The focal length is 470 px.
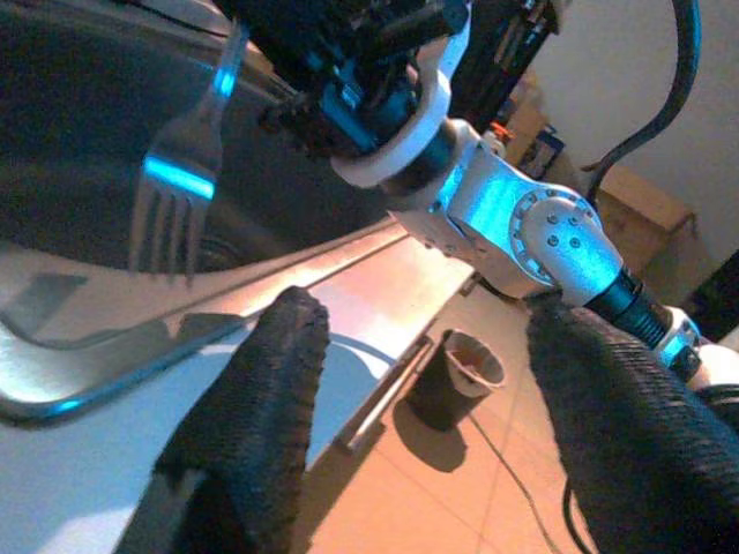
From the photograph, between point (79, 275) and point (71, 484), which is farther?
point (79, 275)

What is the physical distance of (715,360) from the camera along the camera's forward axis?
0.816 feet

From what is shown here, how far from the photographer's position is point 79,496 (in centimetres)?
14.4

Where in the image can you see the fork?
(173,195)

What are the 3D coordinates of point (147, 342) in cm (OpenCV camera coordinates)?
(-9.4, 2.7, 19.2)

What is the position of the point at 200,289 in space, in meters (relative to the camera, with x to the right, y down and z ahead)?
(-0.088, 0.006, 0.234)

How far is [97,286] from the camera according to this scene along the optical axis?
20.3 cm

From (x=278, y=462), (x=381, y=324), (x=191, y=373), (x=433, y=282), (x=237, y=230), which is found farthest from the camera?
(x=237, y=230)

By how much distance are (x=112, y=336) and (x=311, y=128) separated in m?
0.120

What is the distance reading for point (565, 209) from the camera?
0.231m

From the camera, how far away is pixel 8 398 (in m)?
0.149

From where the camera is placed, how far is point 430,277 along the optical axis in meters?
0.421

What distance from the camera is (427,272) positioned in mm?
425

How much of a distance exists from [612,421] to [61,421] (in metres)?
0.168

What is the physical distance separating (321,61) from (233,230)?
18.67 inches

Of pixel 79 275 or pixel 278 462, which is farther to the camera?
pixel 79 275

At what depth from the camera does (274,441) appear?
0.063m

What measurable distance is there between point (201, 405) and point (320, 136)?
162 millimetres
